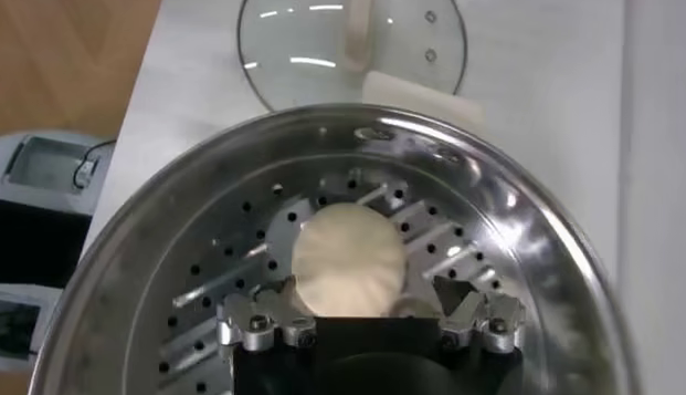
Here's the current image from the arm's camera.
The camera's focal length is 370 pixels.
the spot at pixel (384, 110) or the spot at pixel (426, 227) farther away = spot at pixel (426, 227)
spatial distance the spot at pixel (343, 51) to the spot at pixel (619, 152) (inches) = 14.7
the spot at pixel (426, 227) to the spot at pixel (318, 272) straight line (inches) = 3.6
real distance the spot at pixel (436, 79) to the spot at pixel (384, 110) (inches) = 10.9
